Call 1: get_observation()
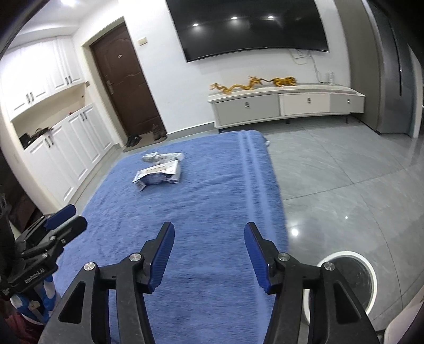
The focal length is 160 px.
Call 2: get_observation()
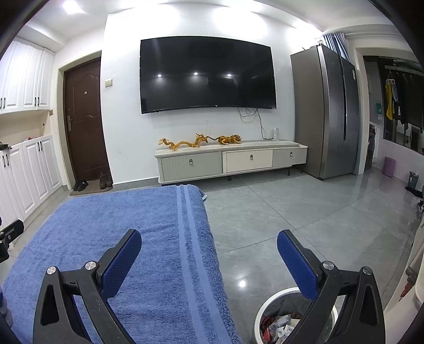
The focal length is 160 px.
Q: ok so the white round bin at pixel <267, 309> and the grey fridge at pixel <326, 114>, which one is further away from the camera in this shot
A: the grey fridge
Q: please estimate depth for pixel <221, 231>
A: 106 centimetres
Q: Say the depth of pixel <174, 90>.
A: 143 centimetres
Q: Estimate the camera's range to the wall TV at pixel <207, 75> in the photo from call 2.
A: 144 centimetres
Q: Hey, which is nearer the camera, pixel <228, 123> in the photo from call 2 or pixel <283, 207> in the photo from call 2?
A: pixel <283, 207> in the photo from call 2
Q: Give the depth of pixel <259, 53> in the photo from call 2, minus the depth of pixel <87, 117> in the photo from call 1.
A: -28 centimetres
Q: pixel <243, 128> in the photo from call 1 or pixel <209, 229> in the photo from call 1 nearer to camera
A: pixel <209, 229> in the photo from call 1
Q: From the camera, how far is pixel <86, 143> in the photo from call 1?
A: 172 centimetres
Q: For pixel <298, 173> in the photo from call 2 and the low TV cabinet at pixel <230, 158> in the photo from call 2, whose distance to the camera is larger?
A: pixel <298, 173> in the photo from call 2
